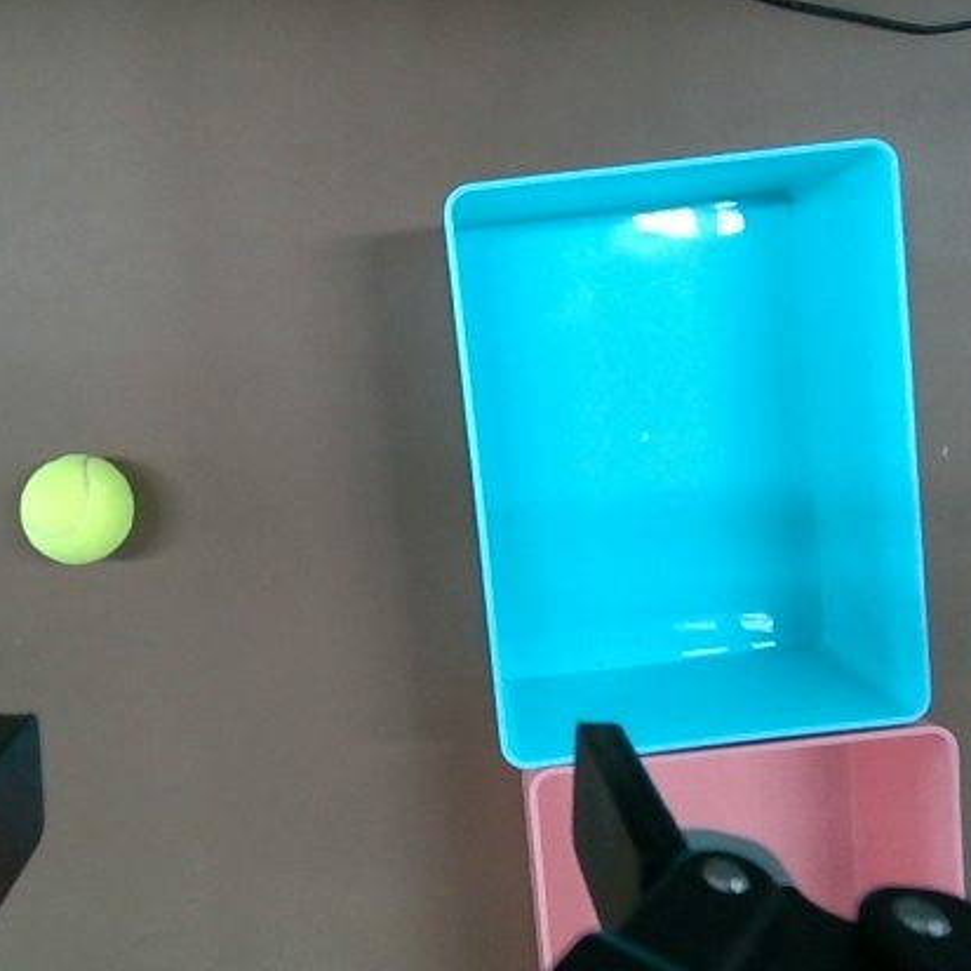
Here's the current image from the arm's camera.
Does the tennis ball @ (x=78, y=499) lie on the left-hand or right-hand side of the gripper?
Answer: Left.
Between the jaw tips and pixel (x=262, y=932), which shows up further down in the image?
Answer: Pixel (x=262, y=932).
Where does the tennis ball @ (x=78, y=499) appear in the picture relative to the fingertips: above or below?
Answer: Above.
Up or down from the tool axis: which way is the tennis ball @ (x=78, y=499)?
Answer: Down.
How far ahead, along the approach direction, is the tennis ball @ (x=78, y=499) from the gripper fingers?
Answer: Roughly 378mm.
